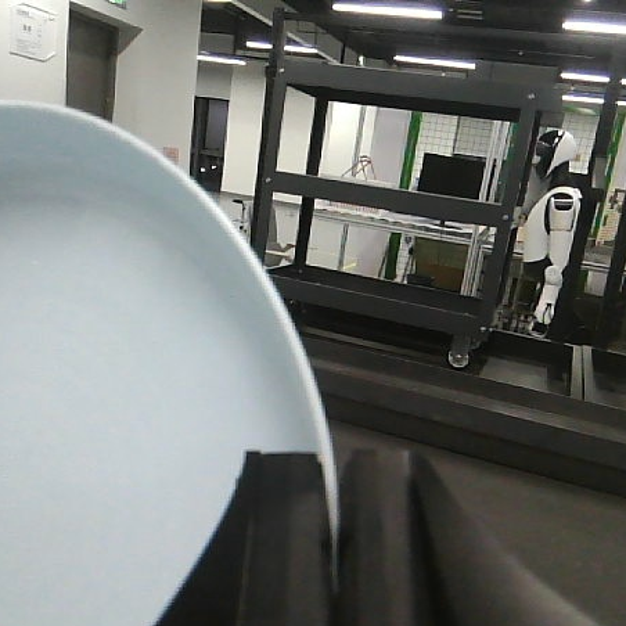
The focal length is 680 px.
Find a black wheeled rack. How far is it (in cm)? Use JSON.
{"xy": [399, 201], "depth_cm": 188.2}
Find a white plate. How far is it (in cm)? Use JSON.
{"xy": [68, 416], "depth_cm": 16.3}
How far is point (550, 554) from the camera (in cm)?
80.7
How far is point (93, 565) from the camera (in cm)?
15.7
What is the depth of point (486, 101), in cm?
181.5
